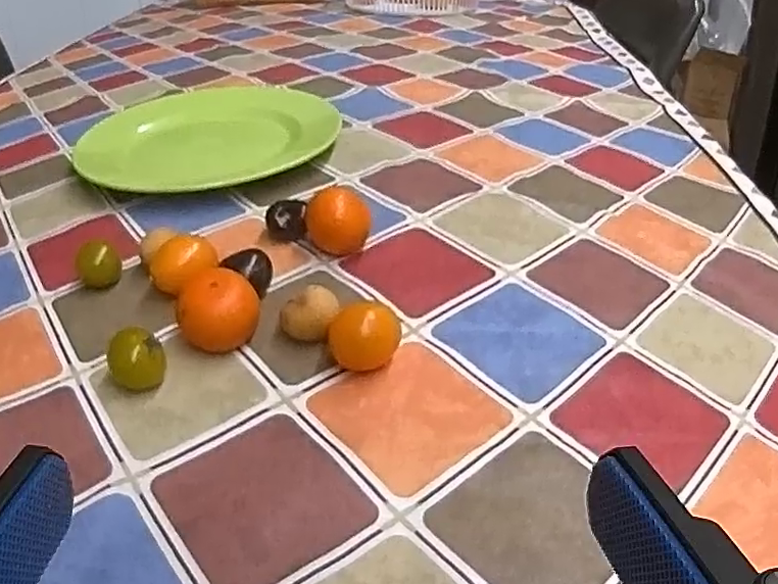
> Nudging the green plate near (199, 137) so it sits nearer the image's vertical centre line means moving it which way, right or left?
right
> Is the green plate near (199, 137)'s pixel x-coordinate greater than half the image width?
no
